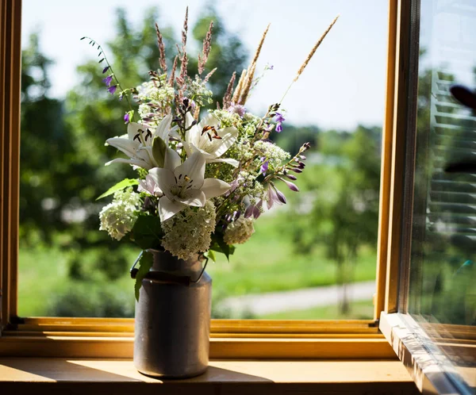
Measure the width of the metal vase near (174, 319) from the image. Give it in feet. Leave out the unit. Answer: 0.5
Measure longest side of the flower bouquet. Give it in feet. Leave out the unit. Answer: 2.2
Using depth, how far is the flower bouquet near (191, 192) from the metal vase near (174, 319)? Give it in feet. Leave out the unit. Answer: 0.8
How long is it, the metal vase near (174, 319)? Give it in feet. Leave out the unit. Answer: 0.8
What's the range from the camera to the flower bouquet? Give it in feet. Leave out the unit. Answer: 5.1
